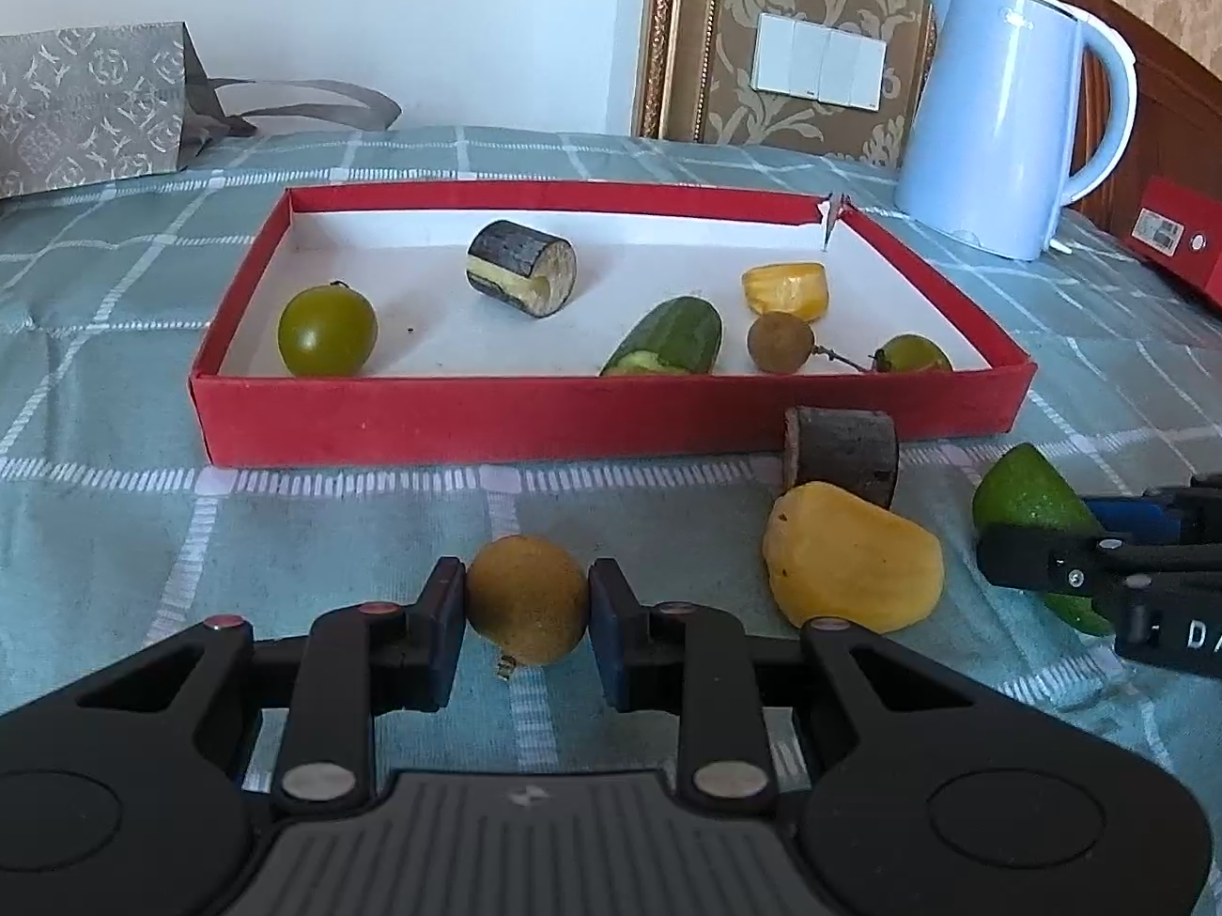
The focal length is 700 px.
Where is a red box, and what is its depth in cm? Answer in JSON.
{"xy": [270, 419], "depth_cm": 19.6}
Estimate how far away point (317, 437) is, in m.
0.20
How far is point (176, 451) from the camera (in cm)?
21.3
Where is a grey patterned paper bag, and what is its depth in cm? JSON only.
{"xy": [76, 105], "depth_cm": 41.3}
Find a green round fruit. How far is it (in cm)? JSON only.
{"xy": [327, 326], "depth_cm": 23.1}
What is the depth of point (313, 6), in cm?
66.2
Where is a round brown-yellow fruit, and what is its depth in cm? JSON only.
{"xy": [525, 588], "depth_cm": 13.6}
